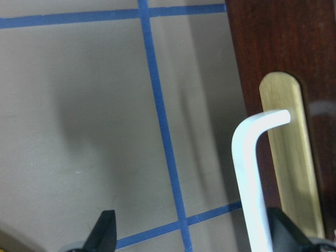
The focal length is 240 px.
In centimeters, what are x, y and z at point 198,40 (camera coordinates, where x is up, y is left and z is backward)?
(9.9, -3.4, -28.0)

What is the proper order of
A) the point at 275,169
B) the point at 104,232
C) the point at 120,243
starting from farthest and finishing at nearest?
the point at 120,243 > the point at 275,169 > the point at 104,232

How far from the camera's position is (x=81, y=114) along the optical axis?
24.7 centimetres

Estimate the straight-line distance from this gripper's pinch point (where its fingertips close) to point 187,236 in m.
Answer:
0.145

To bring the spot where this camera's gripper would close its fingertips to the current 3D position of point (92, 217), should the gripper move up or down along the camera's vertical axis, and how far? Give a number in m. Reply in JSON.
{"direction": "down", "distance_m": 0.037}

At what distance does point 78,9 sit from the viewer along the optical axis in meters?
0.241

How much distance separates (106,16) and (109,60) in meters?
0.044

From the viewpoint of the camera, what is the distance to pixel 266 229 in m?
0.132

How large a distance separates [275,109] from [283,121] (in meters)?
0.012

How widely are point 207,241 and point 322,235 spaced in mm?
178

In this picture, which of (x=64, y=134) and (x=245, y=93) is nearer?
(x=245, y=93)

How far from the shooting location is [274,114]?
0.455 feet

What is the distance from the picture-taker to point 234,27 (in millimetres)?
167

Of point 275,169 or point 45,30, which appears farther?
point 45,30

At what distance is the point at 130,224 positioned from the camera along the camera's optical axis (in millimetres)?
266

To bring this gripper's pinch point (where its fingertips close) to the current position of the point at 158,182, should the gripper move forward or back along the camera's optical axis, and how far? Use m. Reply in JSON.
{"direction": "forward", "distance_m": 0.113}

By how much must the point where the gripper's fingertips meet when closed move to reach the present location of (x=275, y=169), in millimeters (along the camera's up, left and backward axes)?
(30, -57, 0)

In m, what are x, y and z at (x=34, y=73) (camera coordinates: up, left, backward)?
(0.051, 0.129, -0.233)

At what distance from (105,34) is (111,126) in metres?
0.095

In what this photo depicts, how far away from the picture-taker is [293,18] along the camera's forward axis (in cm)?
13.0

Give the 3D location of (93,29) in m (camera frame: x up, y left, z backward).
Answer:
(0.099, 0.077, -0.246)

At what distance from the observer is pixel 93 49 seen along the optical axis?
0.811 feet

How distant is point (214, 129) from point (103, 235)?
0.198 meters

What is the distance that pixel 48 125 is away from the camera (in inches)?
9.38

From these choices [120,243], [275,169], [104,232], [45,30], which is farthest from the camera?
[120,243]

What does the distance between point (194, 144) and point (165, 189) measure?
0.198 ft
